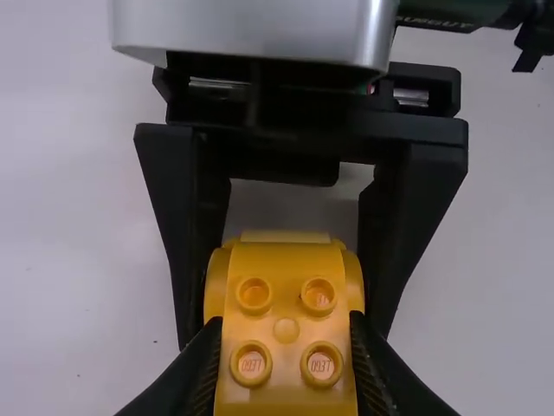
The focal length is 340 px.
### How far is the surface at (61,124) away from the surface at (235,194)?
~0.110 m

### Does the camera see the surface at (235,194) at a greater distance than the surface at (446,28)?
yes

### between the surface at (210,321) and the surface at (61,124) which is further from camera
The surface at (61,124) is further.

